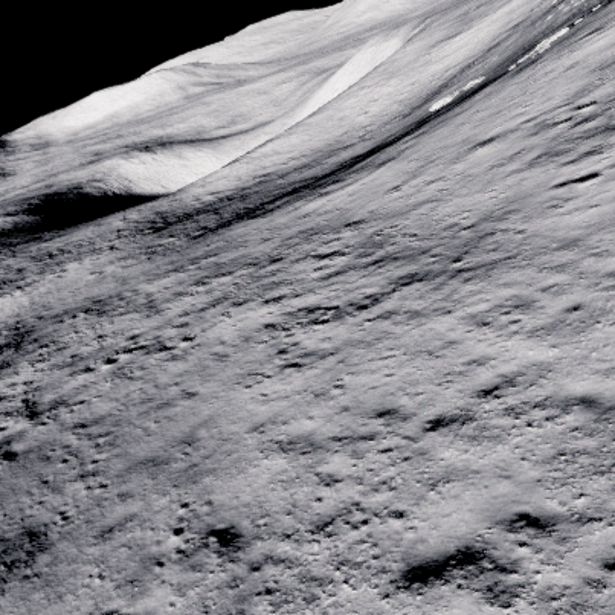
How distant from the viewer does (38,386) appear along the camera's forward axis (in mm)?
22335

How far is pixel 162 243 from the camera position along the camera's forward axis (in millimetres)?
43211

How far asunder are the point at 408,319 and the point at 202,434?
6.35 metres

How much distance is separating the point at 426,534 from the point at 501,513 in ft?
4.06

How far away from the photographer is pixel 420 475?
837 cm

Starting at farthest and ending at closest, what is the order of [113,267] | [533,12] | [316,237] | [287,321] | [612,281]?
[533,12] → [113,267] → [316,237] → [287,321] → [612,281]

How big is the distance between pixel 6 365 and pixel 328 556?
996 inches

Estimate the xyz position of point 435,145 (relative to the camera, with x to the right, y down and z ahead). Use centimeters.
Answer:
(662, -807, 2535)

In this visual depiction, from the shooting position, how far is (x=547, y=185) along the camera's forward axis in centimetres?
1520

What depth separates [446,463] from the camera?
327 inches

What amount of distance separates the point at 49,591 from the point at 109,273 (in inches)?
1281

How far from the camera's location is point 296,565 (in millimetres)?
8059

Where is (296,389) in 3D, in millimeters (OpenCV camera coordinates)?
(-235, 2210, 12825)

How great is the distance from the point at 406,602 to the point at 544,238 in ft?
33.4

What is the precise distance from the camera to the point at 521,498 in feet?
22.9

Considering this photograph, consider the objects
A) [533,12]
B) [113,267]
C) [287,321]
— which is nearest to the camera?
[287,321]

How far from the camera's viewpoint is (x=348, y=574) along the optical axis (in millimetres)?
7391

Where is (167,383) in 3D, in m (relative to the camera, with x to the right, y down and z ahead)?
(-4.65, 2.66, 17.00)

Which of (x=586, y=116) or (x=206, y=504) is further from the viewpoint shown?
(x=586, y=116)

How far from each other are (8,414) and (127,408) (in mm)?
7397

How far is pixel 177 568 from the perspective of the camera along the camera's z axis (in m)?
9.32

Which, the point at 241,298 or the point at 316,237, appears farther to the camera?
the point at 316,237
